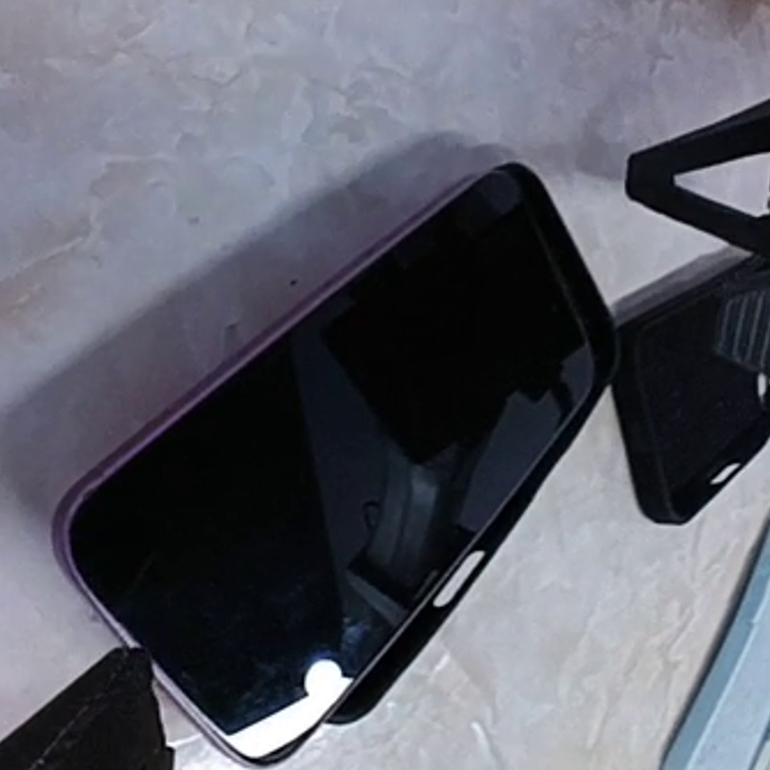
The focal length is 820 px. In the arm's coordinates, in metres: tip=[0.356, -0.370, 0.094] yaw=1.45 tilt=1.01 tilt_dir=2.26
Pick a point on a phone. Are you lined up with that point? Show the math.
Phone: at (289, 531)
Going straight down, the gripper lands at: (227, 619)
Gap right in the picture: about 0.014 m
Gap up in the picture: about 0.017 m
Picture right, in the arm's axes = (cos(yaw), sin(yaw)) = (cos(1.45), sin(1.45)) = (0.121, 0.993)
Picture up, in the arm's axes = (-sin(yaw), cos(yaw)) = (-0.993, 0.121)
Move = gap right * picture right + gap up * picture up = 0.014 * (0.121, 0.993) + 0.017 * (-0.993, 0.121) = (-0.015, 0.016) m
Goal = tip + move = (0.356, -0.370) + (-0.015, 0.016) = (0.341, -0.354) m
Distance to move = sqrt((-0.015)^2 + 0.016^2) = 0.022 m
Lined up (within 0.02 m)? 0.022 >= 0.02, so no
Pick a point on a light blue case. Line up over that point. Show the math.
Light blue case: at (725, 745)
Going straight down, the gripper lands at: (227, 619)
Gap right in the picture: about 0.240 m
Gap up in the picture: about -0.102 m
Picture right, in the arm's axes = (cos(yaw), sin(yaw)) = (cos(1.45), sin(1.45)) = (0.121, 0.993)
Picture up, in the arm's axes = (-sin(yaw), cos(yaw)) = (-0.993, 0.121)
Move = gap right * picture right + gap up * picture up = 0.240 * (0.121, 0.993) + (-0.102) * (-0.993, 0.121) = (0.130, 0.226) m
Goal = tip + move = (0.356, -0.370) + (0.130, 0.226) = (0.486, -0.144) m
Distance to move = sqrt(0.130^2 + 0.226^2) = 0.261 m
Lined up already (within 0.02 m)? 0.261 >= 0.02, so no
